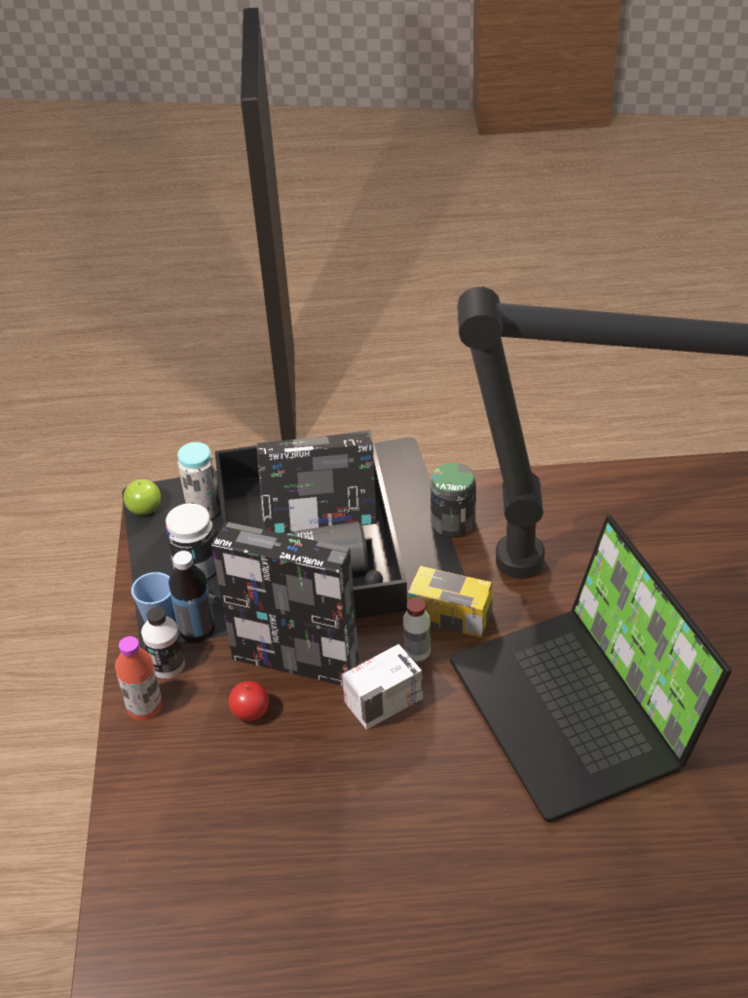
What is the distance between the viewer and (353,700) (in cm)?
222.9

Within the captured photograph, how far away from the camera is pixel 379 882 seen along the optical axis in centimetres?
203.5

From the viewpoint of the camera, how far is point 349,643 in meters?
2.244

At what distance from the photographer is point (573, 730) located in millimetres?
2198

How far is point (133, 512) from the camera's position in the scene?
8.477 feet

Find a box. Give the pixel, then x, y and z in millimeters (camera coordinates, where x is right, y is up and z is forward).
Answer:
(317, 482), at (-100, 28, 2437)

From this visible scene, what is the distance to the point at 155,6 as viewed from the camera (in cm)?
503.5

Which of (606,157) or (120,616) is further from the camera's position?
(606,157)

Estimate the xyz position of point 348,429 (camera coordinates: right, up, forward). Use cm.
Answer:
(-7.3, 19.6, 389.8)

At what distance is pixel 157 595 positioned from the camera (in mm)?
2412

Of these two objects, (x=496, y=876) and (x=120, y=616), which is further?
(x=120, y=616)

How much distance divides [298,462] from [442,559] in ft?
1.045

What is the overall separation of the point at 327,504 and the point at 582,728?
603 millimetres

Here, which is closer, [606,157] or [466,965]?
[466,965]

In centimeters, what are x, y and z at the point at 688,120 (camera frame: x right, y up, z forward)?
(114.4, 137.8, 503.5)

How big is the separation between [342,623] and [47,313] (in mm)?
2508

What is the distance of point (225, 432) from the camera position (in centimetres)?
391.1

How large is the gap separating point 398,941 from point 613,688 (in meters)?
0.559
